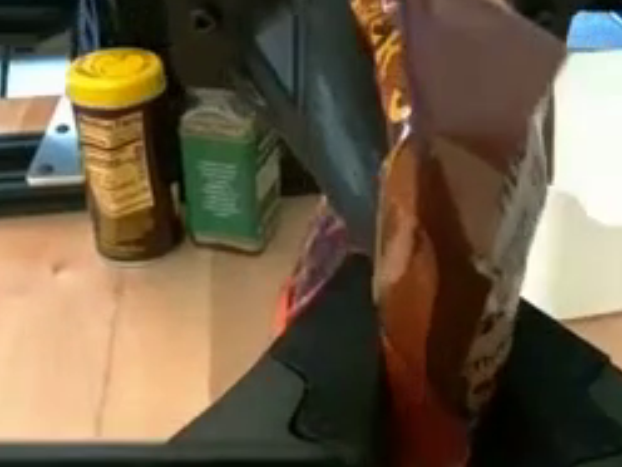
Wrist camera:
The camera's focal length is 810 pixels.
- How long would the yellow-capped spice jar be if I held it up to a ruler? No need to be exact. Answer in a sentence.
- In real life, the yellow-capped spice jar is about 114 mm long.
- For this photo, is the yellow-capped spice jar or the packet closer to the camera? Answer in a sentence.
- Of the yellow-capped spice jar and the packet, the shallower in depth is the packet.
- For a two-finger grasp, how wide is the yellow-capped spice jar? No need to be exact. Answer in a sentence.
- The true width of the yellow-capped spice jar is 39 mm.
